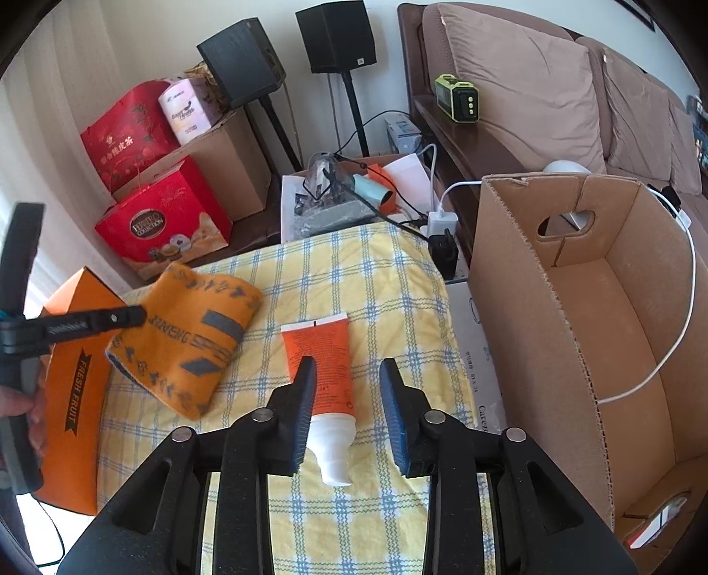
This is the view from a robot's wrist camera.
- farther one between pixel (278, 381) and pixel (382, 94): Pixel (382, 94).
- pixel (471, 308) or pixel (255, 220) farther away: Pixel (255, 220).
- straight-line distance pixel (471, 308) to pixel (261, 201): 23 inches.
- camera range to pixel (337, 405): 6 inches.
- d(pixel (375, 82), pixel (278, 381)): 37 inches.
- pixel (261, 201) depth (from camera): 26 inches.
